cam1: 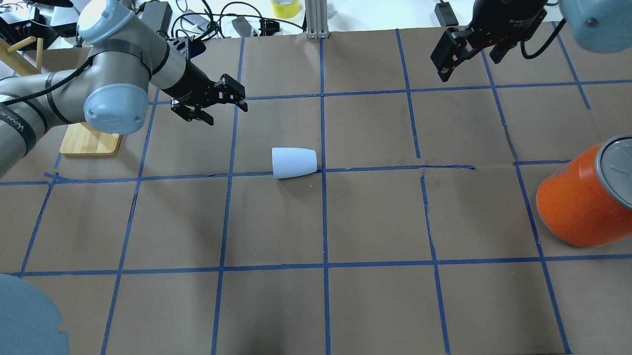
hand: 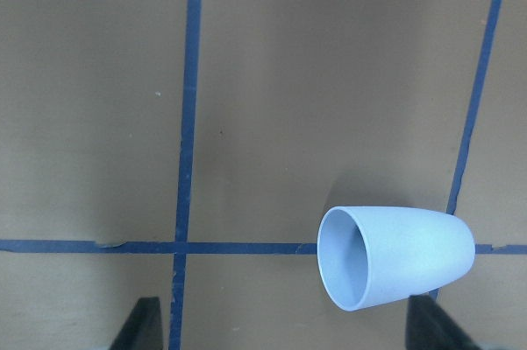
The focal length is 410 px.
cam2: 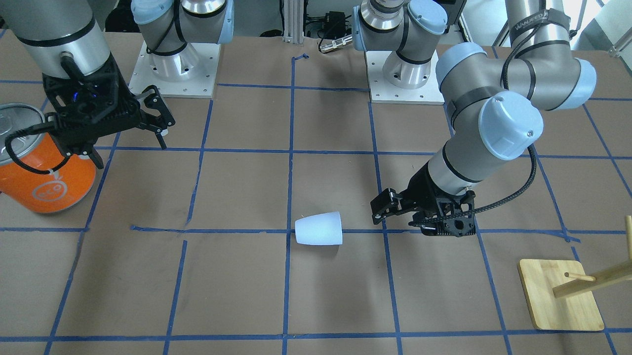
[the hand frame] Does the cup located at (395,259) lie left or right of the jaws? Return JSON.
{"answer": "right"}
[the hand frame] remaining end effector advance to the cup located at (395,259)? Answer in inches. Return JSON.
{"answer_in": 5.0}
